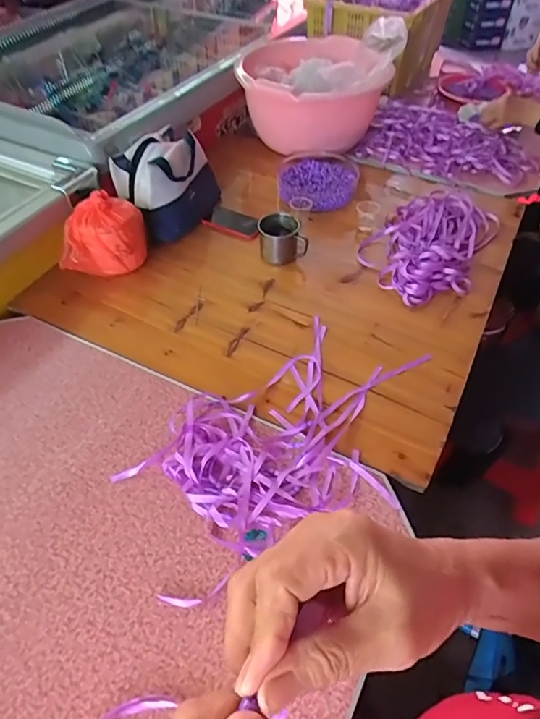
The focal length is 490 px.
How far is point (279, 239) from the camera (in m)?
1.020
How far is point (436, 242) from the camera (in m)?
1.045
